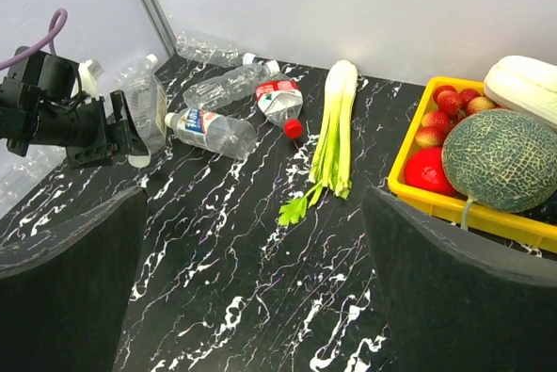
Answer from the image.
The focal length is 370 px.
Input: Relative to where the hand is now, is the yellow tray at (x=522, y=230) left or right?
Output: Right, no doubt.
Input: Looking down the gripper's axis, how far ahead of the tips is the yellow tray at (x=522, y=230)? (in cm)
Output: 12.4 centimeters forward.
